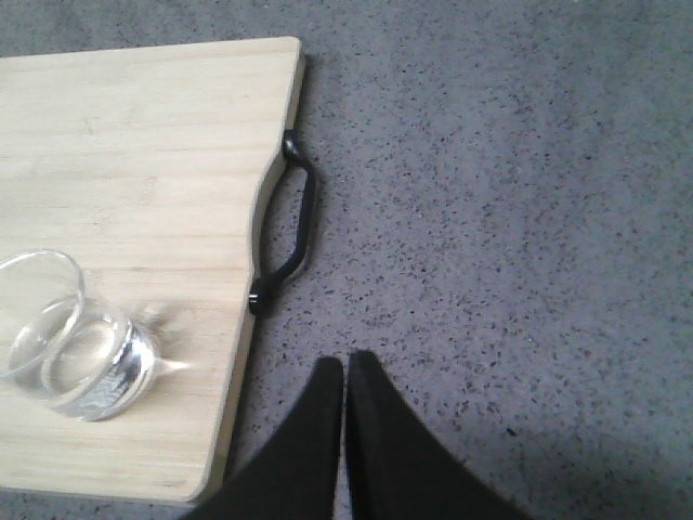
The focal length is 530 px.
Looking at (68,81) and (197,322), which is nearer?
(197,322)

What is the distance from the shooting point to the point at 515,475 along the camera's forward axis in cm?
20.4

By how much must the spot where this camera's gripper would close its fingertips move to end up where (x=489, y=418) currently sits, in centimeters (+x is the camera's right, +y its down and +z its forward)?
(5.6, 3.7, 10.0)

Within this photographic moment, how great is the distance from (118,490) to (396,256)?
0.510ft

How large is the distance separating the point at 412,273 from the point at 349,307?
0.115ft

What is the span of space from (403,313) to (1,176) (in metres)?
0.25

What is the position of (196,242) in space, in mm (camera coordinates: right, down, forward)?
(-77, -3, 266)

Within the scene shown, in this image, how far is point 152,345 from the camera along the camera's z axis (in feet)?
0.78

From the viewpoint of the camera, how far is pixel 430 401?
8.83 inches

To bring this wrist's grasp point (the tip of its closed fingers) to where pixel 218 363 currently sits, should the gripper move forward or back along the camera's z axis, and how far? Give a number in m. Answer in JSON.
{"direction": "forward", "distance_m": 0.110}

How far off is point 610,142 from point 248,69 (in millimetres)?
216

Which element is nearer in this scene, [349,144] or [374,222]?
[374,222]

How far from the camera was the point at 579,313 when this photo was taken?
0.777 ft

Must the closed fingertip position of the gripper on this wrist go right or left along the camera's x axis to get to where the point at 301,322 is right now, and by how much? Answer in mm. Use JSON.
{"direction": "left", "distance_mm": 24}

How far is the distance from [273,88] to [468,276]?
16.5 cm

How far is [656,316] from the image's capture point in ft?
0.76

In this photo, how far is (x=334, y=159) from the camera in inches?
12.13

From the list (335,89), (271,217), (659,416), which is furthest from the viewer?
(335,89)

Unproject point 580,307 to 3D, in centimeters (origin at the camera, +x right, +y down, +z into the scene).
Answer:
(10.3, 2.6, 23.8)

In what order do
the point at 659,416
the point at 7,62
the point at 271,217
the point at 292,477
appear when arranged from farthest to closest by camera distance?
the point at 7,62 > the point at 271,217 > the point at 659,416 > the point at 292,477

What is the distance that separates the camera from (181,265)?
259mm

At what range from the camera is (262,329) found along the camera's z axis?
0.25 metres

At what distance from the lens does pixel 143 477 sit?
0.672ft

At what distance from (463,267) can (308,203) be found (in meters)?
0.09

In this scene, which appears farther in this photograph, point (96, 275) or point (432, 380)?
point (96, 275)

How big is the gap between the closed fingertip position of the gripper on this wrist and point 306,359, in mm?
129

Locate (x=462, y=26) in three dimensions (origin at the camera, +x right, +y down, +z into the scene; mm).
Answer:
(75, -149, 357)
